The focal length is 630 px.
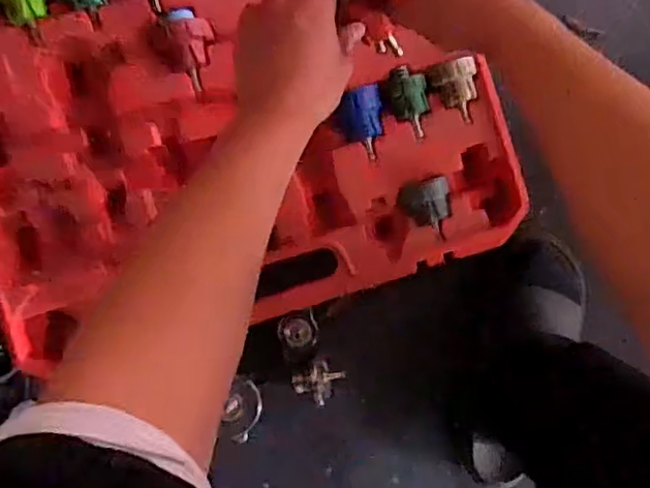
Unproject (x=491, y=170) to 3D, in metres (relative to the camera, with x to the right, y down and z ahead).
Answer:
(0.189, -0.083, 0.693)

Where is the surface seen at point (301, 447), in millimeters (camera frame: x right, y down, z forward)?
(-24, 231, 736)

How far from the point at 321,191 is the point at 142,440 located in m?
0.47

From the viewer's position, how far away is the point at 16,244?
695 millimetres

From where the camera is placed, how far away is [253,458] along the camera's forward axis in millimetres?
721

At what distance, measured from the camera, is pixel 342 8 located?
0.46 metres

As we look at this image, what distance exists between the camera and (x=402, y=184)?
693 millimetres

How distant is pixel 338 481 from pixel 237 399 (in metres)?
0.15

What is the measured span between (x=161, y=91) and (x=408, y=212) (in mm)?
299

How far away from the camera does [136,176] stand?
0.70m

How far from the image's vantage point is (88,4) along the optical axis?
68.6 cm

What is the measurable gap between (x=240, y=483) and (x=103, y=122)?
421 millimetres

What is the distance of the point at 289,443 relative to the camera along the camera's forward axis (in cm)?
73.3

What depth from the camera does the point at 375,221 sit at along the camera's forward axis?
697mm

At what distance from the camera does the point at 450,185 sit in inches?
27.21

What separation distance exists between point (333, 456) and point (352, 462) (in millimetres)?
24

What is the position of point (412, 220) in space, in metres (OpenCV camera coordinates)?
(0.101, -0.026, 0.698)

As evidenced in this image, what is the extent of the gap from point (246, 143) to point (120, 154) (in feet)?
1.21
